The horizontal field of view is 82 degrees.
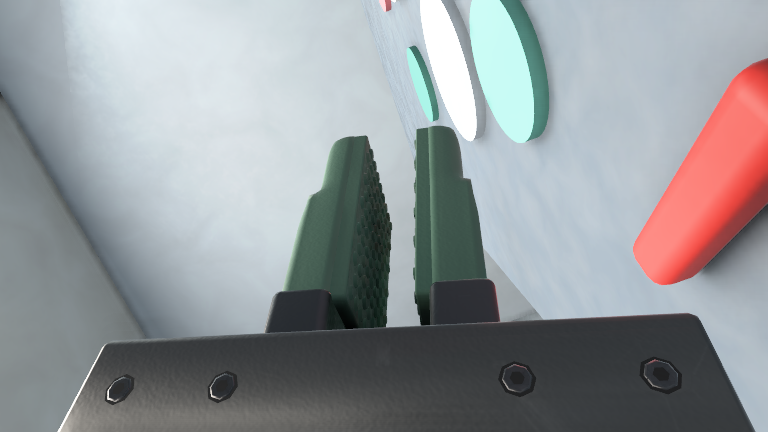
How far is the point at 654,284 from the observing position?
0.252m

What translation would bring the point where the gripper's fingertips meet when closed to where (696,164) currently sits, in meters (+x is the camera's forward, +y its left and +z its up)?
(0.019, -0.100, 0.008)

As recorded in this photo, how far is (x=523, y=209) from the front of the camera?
1.491ft

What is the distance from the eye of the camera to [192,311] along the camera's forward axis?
2727mm

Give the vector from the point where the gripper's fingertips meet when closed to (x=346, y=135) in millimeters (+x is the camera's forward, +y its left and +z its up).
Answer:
(2369, 218, 446)

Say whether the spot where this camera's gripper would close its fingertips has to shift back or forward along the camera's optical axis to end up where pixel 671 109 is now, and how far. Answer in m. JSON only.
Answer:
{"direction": "forward", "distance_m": 0.057}

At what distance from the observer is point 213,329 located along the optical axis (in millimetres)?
2772

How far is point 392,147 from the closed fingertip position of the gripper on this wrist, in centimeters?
243.8

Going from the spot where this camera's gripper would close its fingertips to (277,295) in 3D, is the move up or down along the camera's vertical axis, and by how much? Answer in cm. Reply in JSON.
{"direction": "down", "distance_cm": 2.5}

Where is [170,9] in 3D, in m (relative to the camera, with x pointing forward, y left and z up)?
(2.257, 1.093, 1.057)

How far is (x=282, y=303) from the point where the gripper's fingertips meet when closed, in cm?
6.0

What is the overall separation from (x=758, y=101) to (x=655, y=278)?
0.106 meters

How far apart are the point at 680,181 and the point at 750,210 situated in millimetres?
22

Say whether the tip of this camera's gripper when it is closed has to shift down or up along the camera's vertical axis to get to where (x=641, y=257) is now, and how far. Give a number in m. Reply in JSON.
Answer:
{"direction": "down", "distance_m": 0.029}

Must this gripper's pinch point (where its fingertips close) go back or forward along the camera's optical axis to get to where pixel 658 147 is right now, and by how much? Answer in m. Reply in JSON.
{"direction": "forward", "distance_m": 0.074}

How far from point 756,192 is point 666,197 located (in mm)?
36

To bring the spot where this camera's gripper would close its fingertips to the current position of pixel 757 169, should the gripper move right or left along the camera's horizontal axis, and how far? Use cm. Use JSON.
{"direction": "right", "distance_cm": 10.4}

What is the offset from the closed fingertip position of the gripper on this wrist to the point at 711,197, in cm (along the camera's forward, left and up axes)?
(1.8, -10.5, -0.4)

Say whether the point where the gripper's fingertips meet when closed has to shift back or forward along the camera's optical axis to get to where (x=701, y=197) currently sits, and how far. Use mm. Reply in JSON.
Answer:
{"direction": "forward", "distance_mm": 22}

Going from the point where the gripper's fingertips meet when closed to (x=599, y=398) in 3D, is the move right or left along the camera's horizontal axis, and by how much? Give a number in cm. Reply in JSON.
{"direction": "right", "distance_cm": 2.2}
